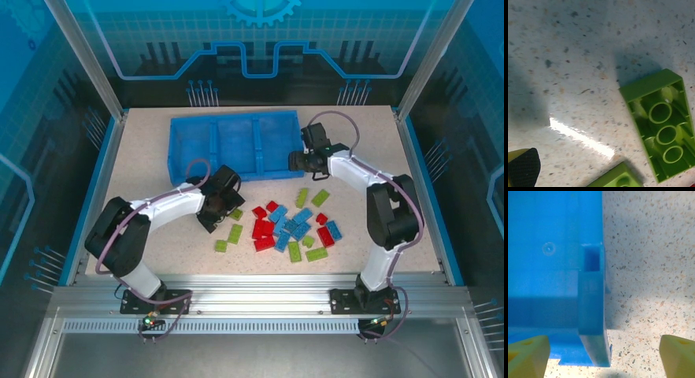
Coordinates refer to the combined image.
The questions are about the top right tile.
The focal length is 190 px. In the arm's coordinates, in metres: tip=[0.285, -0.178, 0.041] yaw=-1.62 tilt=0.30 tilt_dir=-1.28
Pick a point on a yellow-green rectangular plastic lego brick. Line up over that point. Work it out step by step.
Yellow-green rectangular plastic lego brick: at (662, 125)
Spot straight below the gripper: (615, 125)
Gap right in the image ~ 0.024 m
Gap up in the image ~ 0.008 m
Image right, in the arm's axes = (cos(yaw), sin(yaw)) = (cos(-1.62), sin(-1.62)) = (-0.049, -0.999)
Image up, in the arm's axes = (-sin(yaw), cos(yaw)) = (0.999, -0.049)
Move = gap right * image right + gap up * image up = 0.024 * (-0.049, -0.999) + 0.008 * (0.999, -0.049) = (0.007, -0.024) m
Goal = tip + move = (0.285, -0.178) + (0.007, -0.024) = (0.292, -0.202) m
Length of the move = sqrt(0.007**2 + (-0.024)**2) = 0.025 m
Lined up before moving (within 0.02 m)? 0.025 >= 0.02, so no
